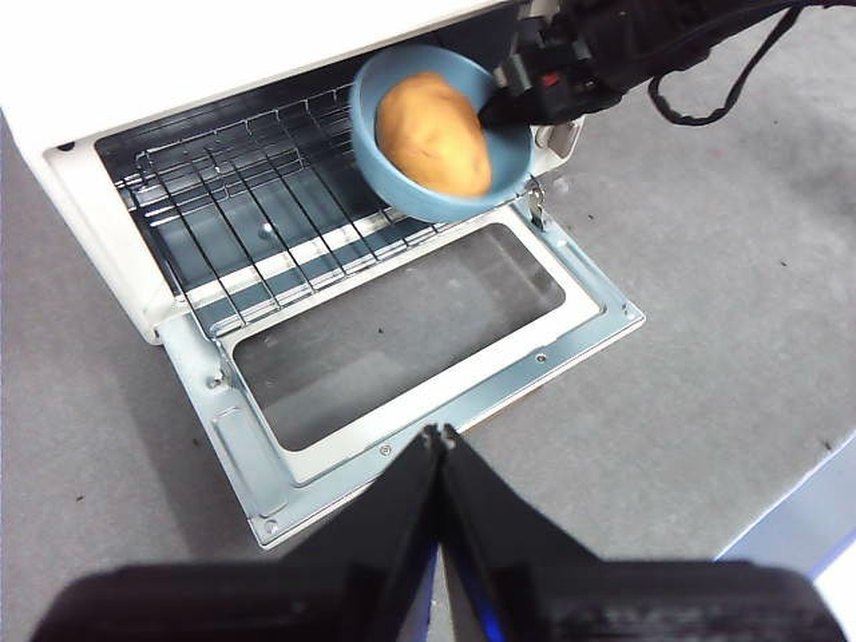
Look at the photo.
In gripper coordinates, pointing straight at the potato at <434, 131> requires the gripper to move up.
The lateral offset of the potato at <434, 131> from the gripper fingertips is 0.3 cm left.
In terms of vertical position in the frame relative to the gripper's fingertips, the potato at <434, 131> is further up.
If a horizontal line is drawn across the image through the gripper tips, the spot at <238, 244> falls above it.
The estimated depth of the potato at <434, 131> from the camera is 39.0 cm.
